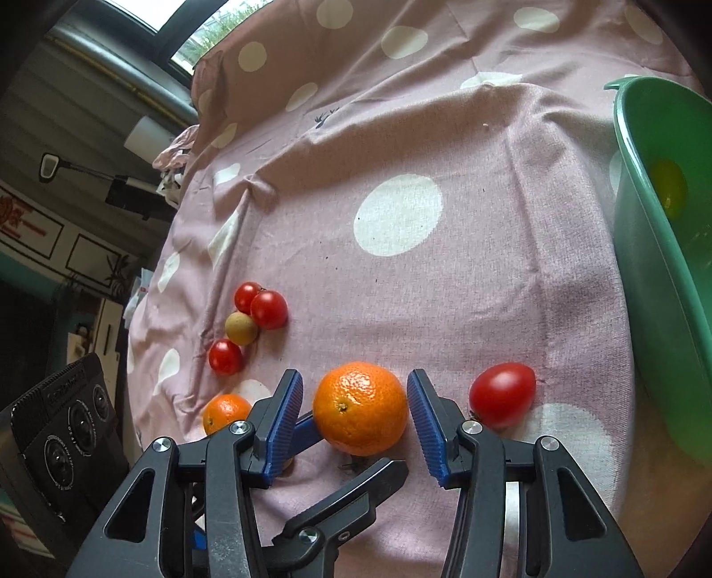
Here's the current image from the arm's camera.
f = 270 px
Question: If I'm looking through this camera, how far away is the point at [425, 257]? In mm, please.
Answer: It's roughly 162 mm from the lens.

Question: Need to know if the point at [241, 127] is further from the camera than the point at [121, 347]. Return a boolean.
Answer: False

Question: Which one is closer to the lens, the point at [251, 319] or the point at [149, 202], in this image?
Answer: The point at [251, 319] is closest.

